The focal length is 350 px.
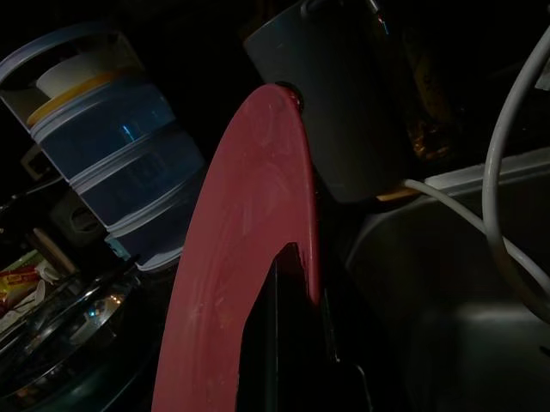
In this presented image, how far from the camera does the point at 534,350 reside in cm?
37.6

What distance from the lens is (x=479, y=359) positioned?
15.71 inches

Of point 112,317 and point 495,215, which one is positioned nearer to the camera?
point 495,215

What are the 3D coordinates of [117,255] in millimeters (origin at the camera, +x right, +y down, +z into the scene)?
(-358, 133, 783)

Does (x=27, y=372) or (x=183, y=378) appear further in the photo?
(x=27, y=372)

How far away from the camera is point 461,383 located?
389mm

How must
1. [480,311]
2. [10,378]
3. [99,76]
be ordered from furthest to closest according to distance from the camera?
[99,76], [480,311], [10,378]

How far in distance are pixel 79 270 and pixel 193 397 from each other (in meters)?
0.720

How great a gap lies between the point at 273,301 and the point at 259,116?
11.9cm

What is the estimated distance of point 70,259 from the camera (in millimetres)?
778

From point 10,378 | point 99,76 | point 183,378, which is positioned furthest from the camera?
point 99,76

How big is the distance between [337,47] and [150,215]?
40.3 centimetres

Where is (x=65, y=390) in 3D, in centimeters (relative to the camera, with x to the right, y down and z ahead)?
(-19.4, 17.9, 31.9)

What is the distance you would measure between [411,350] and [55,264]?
75.4cm

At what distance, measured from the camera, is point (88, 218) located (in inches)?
31.00

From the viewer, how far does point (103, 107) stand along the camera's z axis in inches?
22.35

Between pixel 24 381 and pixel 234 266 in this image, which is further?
pixel 24 381

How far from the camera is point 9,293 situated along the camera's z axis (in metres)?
0.932

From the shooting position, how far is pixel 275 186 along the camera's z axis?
164 mm

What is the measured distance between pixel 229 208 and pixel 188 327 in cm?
8.0

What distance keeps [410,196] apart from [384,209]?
0.116ft

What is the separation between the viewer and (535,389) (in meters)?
0.351

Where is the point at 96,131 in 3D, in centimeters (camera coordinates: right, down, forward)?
(-29.3, -10.5, 56.8)
